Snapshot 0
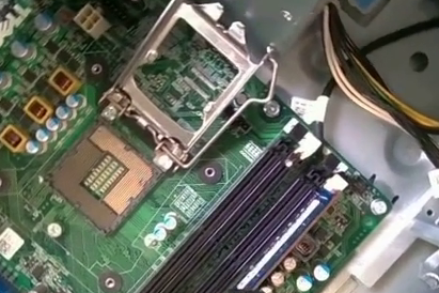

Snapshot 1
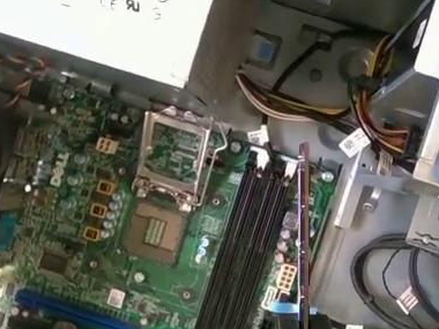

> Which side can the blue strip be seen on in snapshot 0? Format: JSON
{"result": "right"}
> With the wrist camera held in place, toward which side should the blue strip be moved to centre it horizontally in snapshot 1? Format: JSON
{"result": "right"}
